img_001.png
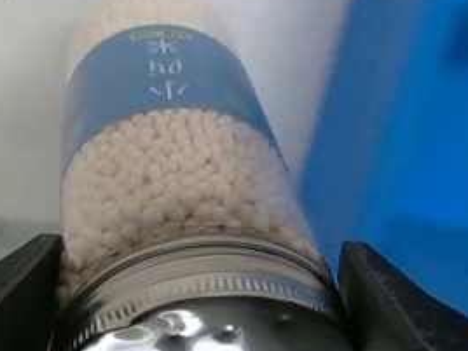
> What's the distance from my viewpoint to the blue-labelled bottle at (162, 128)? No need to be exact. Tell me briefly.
Estimated at 15 cm.
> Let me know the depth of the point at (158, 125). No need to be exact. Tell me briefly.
About 15 cm.
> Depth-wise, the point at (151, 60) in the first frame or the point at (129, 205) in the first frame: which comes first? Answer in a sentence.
The point at (129, 205) in the first frame is nearer the lens.
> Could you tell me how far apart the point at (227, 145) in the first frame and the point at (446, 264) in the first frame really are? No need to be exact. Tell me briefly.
Roughly 23 cm.
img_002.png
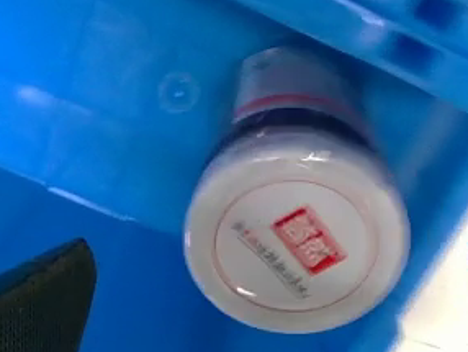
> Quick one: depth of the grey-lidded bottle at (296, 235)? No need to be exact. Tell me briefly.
About 17 cm.
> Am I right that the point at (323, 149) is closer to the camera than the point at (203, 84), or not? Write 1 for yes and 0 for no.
1
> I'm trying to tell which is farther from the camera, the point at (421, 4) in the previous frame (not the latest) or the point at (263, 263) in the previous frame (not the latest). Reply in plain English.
Farther: the point at (421, 4) in the previous frame (not the latest)
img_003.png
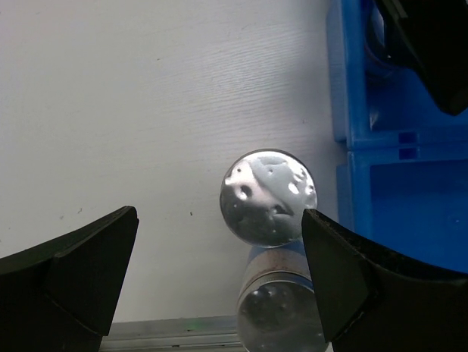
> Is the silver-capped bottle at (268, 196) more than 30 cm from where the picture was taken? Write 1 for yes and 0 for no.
0
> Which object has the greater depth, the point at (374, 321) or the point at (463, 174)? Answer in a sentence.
It would be the point at (463, 174).
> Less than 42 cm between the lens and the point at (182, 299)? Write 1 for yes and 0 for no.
1
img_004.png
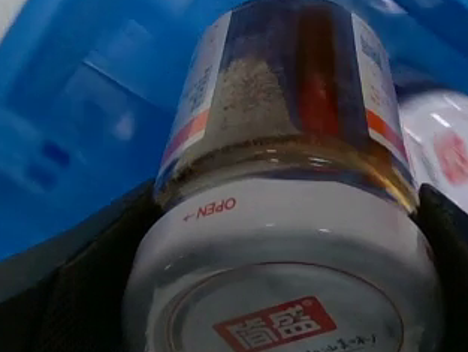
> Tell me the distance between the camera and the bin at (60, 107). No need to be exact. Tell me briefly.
Close to 25 cm.
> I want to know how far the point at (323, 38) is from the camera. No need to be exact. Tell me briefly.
14 cm.
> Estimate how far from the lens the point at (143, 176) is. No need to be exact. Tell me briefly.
24 cm or so.
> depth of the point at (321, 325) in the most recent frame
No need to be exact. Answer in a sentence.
The point at (321, 325) in the most recent frame sits about 11 cm away.
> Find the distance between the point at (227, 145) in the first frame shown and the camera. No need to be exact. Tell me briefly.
Close to 15 cm.
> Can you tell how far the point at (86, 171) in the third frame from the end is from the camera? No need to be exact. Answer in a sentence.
That's 28 cm.
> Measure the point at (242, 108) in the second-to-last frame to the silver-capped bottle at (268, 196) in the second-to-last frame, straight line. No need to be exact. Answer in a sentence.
My estimate is 17 cm.
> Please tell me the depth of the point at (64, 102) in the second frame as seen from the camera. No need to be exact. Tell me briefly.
26 cm, roughly.
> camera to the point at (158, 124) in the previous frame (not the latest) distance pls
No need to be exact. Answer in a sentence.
It's roughly 33 cm from the lens.
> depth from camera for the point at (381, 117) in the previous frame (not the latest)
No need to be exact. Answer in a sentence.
Its depth is about 30 cm.
